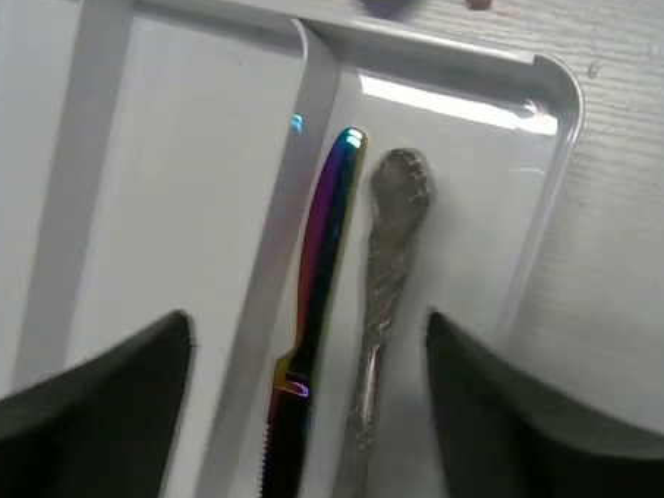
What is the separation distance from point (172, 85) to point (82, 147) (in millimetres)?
48

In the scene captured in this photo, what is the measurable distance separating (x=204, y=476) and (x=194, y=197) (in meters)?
0.121

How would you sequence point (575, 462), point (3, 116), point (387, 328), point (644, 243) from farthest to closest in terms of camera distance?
point (3, 116), point (387, 328), point (644, 243), point (575, 462)

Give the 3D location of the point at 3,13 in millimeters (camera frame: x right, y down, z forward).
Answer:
(-160, -114, 279)

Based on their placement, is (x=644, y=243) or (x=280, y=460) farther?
(x=280, y=460)

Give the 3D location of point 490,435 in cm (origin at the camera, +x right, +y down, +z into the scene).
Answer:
(2.5, 3.0, 9.0)

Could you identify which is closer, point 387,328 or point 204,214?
point 387,328

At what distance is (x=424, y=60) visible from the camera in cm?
21.2

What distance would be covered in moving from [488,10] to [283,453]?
0.659 feet

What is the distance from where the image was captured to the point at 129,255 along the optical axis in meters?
0.269

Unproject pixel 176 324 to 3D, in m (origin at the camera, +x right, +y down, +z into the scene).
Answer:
(-0.037, 0.018, 0.135)

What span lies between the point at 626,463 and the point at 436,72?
0.190m

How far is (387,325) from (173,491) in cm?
13.7

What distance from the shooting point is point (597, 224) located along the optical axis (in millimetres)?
212

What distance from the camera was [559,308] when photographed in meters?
0.218

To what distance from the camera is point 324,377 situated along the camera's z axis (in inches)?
9.69

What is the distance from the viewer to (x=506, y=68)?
0.618 ft

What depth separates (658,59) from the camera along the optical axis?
0.664ft

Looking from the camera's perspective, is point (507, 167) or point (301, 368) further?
point (301, 368)

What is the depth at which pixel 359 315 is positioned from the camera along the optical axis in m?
0.239

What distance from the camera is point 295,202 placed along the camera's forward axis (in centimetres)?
22.8

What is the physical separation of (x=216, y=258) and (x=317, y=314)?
0.053 m

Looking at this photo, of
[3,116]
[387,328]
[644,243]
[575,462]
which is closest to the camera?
[575,462]
